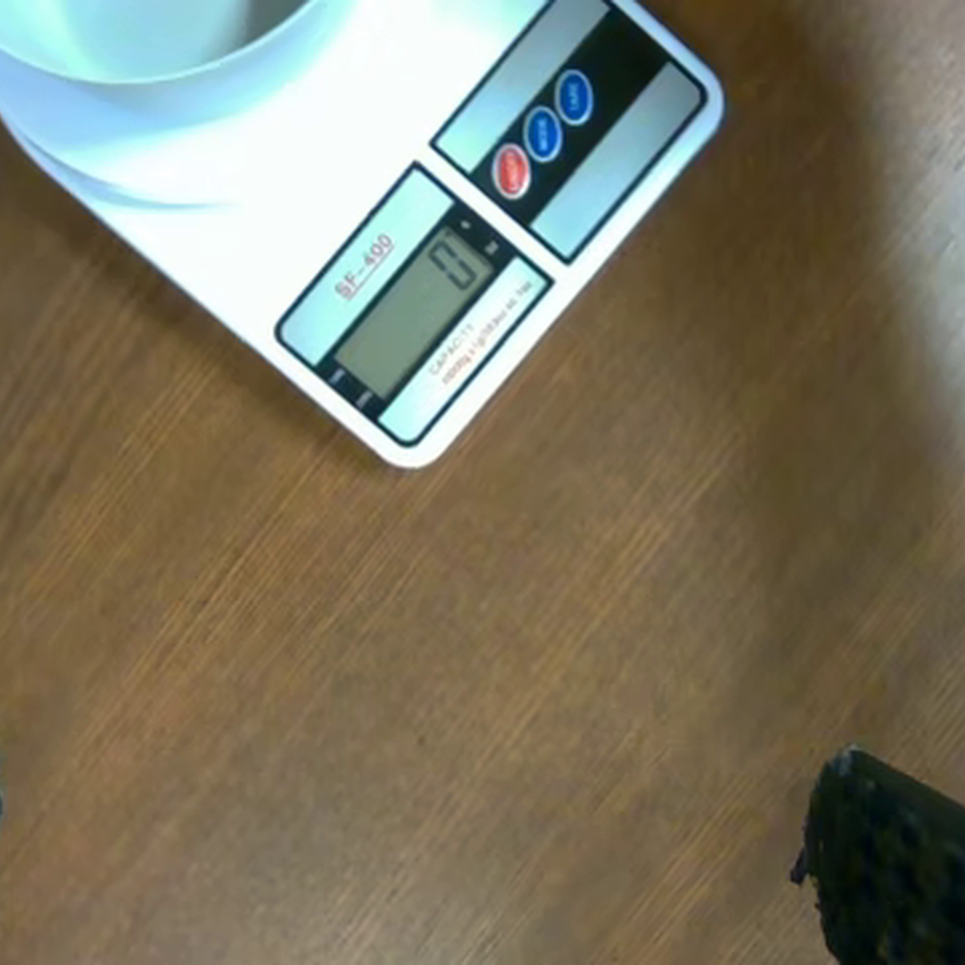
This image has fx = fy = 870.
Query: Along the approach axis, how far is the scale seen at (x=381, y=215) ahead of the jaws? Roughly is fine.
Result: 8 inches
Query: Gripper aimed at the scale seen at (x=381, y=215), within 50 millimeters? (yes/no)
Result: yes
